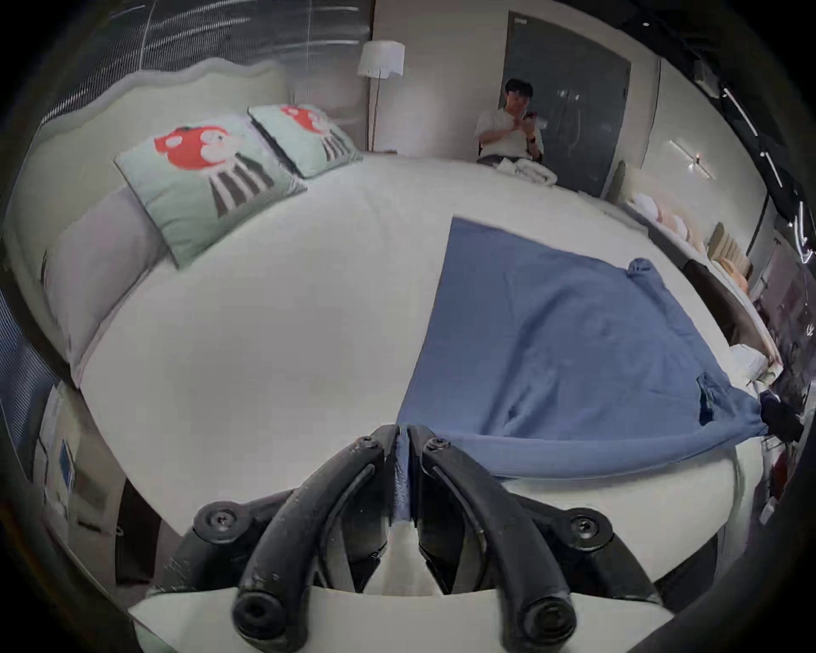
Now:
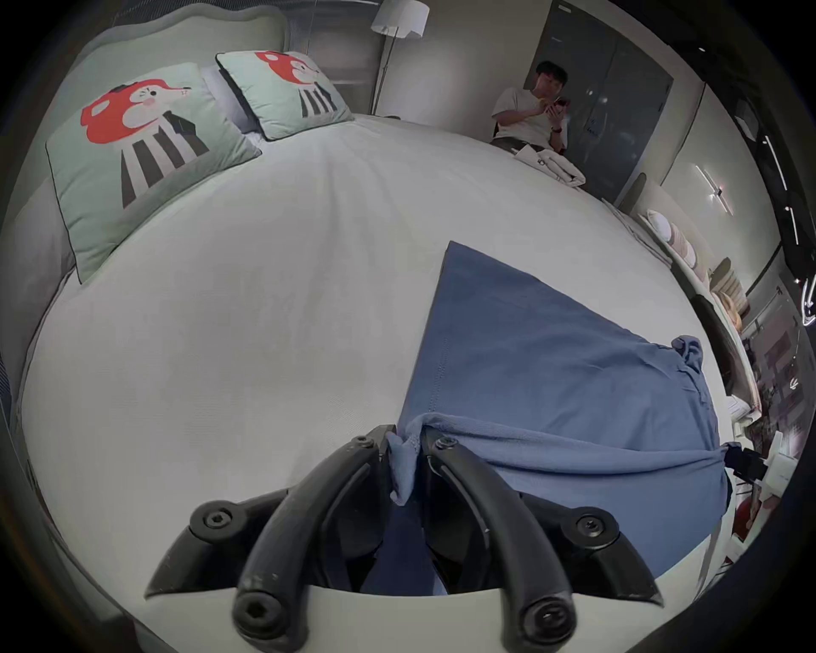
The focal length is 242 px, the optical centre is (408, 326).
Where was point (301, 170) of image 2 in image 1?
[347, 197]
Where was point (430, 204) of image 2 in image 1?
[436, 210]
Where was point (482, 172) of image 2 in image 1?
[469, 187]
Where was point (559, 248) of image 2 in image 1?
[526, 225]
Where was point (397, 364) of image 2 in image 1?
[435, 271]
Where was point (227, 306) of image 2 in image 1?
[337, 258]
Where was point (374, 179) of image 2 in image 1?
[398, 199]
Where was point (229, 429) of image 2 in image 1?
[354, 299]
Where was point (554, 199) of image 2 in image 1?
[527, 197]
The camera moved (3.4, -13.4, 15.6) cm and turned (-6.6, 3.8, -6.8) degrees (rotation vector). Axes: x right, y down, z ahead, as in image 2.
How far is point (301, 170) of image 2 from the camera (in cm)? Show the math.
In image 1: (347, 197)
Lens distortion: too large to triangulate
Estimated depth ≈ 31.7 cm
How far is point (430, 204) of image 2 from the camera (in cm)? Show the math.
In image 1: (436, 210)
Lens distortion: too large to triangulate
Estimated depth ≈ 29.8 cm
